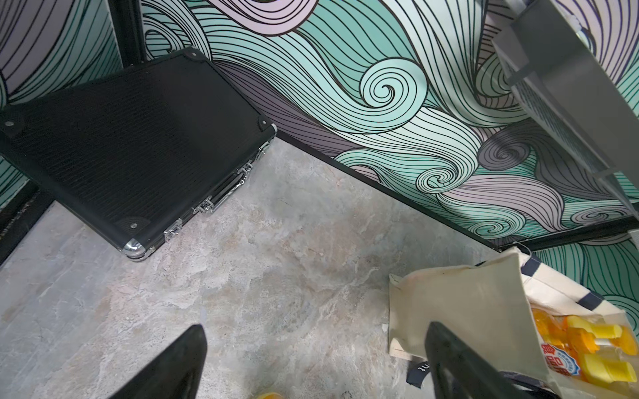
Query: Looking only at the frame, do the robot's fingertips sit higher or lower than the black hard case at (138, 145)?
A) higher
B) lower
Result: B
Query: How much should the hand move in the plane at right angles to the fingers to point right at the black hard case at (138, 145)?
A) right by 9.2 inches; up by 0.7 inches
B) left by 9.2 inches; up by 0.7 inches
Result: B
